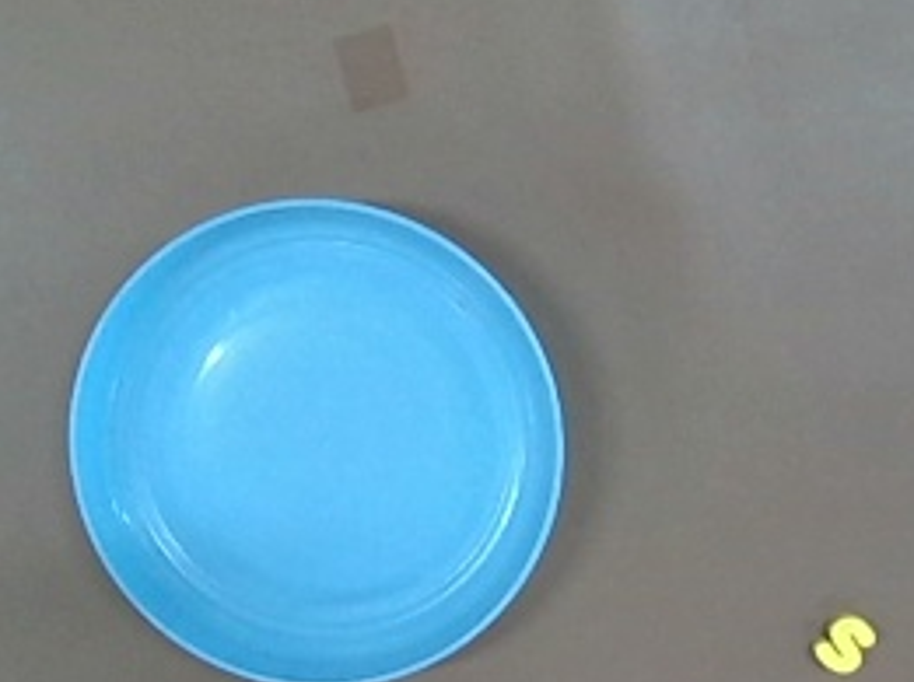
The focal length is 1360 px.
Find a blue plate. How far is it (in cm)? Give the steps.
Location: (320, 428)
Opposite edges: (71, 444), (562, 444)
Size in pixels = 562 - 71 = 491 px
Real size: about 19.5 cm
Depth = focal length * real size / size in pixels = 1360 * 19.5 / 491 = 54.0 cm
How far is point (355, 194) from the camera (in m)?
0.549
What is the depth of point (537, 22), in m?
0.539
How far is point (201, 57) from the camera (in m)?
0.541
